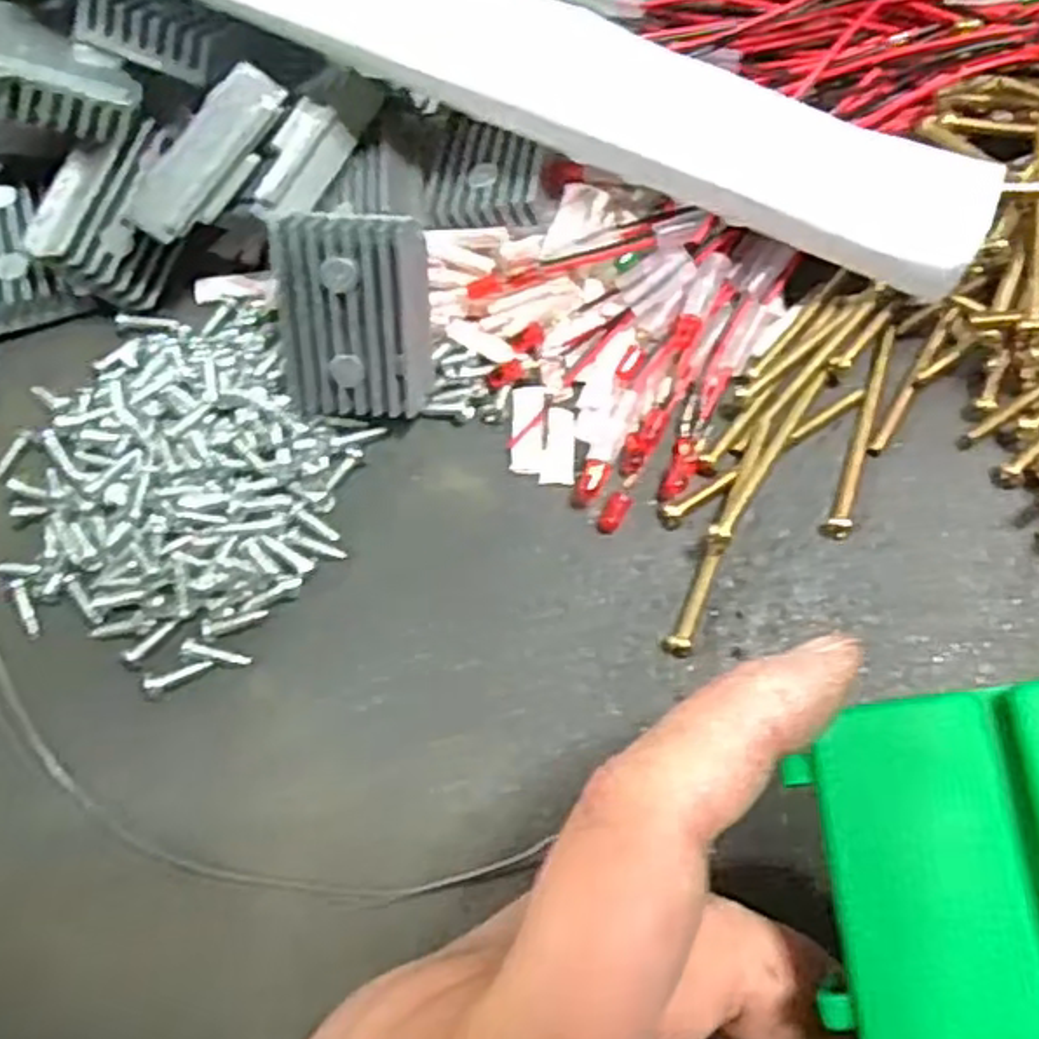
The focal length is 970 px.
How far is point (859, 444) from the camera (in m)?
0.230
